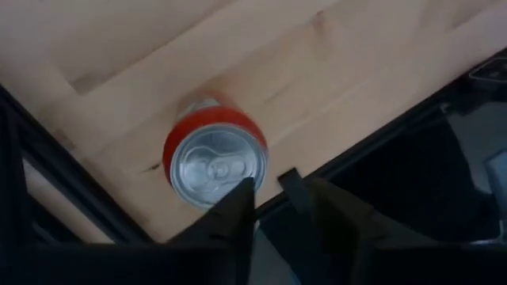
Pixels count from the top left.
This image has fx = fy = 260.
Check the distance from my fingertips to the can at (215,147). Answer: 0.048 meters
